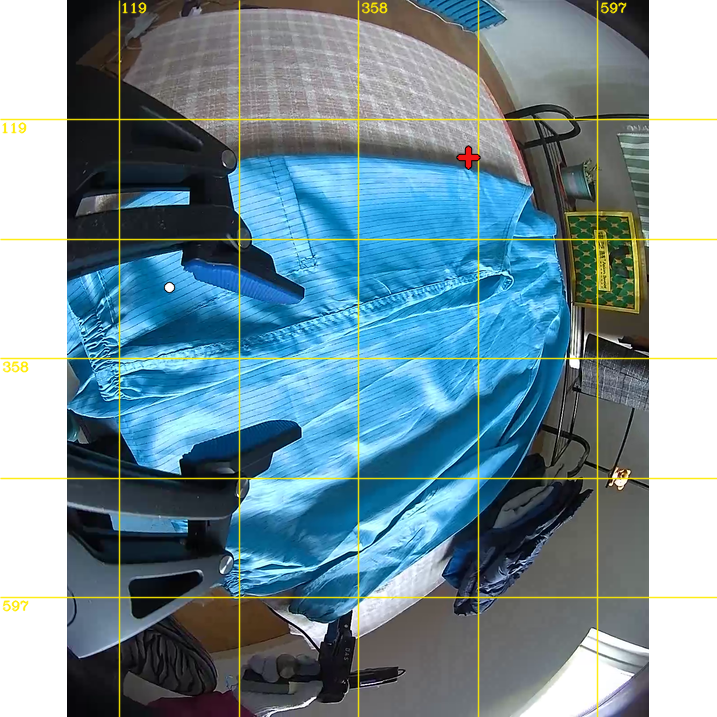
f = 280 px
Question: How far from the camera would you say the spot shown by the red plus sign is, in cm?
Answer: 30.5 centimeters

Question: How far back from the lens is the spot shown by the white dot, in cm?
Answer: 15.8 centimeters

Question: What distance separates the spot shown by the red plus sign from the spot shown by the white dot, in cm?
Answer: 40.6 centimeters

